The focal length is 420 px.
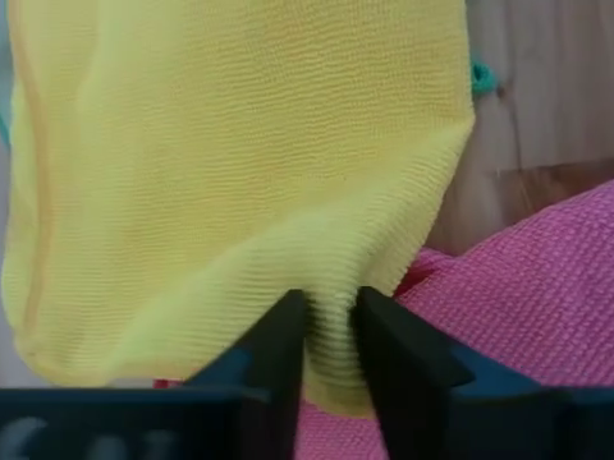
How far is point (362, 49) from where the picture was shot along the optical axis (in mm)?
126

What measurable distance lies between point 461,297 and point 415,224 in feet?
0.079

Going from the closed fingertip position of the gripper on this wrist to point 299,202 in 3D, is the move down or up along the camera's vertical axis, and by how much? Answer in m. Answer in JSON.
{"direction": "up", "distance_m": 0.029}

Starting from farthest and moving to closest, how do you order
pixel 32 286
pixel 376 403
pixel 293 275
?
1. pixel 32 286
2. pixel 293 275
3. pixel 376 403

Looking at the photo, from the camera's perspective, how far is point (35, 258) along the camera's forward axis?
0.171 meters

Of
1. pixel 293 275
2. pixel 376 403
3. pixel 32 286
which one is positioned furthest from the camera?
pixel 32 286

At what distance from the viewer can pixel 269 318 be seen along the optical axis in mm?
85

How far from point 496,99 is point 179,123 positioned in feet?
0.345

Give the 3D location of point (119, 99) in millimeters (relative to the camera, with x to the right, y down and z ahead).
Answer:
(-72, -51, 157)

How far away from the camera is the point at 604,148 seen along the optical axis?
11.9 centimetres

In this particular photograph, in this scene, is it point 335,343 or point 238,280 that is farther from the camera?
point 238,280

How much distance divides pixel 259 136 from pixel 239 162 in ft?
0.038

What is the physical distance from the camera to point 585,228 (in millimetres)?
105

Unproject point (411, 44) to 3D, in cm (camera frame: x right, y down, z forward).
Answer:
(3.0, -5.5, 12.3)

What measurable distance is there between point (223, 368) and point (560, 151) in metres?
0.114

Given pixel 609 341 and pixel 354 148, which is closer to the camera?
pixel 609 341

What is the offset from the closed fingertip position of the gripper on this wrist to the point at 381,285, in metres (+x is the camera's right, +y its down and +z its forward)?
(0.015, -0.005, 0.005)

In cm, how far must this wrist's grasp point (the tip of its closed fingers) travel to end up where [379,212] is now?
2.9

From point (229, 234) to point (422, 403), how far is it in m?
0.095

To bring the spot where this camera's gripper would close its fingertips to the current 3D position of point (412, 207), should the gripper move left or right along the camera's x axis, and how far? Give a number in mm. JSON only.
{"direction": "right", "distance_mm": 24}

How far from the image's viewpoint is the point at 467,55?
0.405ft

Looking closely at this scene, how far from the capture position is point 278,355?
6.8 cm

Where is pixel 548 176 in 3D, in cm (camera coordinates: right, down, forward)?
(7.1, -1.6, 12.5)

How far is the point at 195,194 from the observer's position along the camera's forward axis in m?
0.149

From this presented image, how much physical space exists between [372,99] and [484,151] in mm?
38

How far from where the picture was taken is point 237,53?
13.6 centimetres
